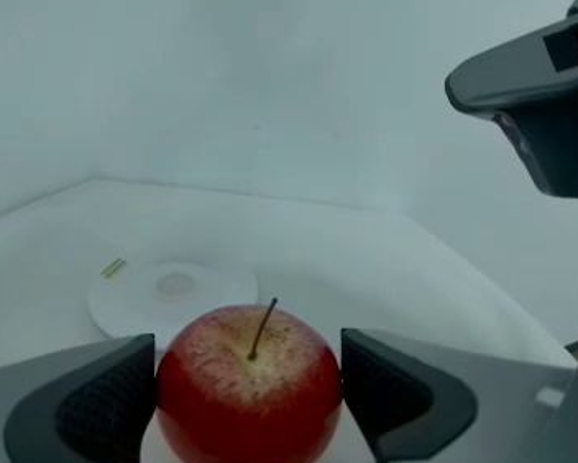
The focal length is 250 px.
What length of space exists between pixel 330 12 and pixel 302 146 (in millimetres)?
313

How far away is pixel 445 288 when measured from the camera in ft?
1.062

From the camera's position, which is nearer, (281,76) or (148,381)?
(148,381)

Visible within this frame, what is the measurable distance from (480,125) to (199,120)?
2.348 ft

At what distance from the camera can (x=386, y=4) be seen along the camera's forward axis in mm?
426

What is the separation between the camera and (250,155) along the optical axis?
1.770ft

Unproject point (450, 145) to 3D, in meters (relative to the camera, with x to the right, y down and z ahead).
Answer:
(0.422, -0.216, 0.572)

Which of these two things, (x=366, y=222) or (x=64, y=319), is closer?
(x=64, y=319)

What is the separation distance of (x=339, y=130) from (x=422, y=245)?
0.997ft

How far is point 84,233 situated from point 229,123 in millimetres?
370

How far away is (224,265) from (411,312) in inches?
8.66

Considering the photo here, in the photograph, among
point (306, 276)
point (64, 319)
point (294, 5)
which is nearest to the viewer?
point (64, 319)

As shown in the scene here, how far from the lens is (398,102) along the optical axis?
1.713 feet

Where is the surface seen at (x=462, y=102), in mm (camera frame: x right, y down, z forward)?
(95, -68, 112)

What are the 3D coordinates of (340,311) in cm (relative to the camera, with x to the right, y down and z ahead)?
(5.3, 8.1, 24.7)

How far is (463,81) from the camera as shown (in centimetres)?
10.6

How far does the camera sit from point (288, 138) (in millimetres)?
535

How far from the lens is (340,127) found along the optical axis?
535mm

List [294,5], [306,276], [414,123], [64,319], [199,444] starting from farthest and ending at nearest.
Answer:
[414,123] > [294,5] > [306,276] > [64,319] > [199,444]

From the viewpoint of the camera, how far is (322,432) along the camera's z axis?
0.067 meters

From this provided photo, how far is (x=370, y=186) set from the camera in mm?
598

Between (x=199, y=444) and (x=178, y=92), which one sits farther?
(x=178, y=92)

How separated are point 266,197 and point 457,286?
0.408m
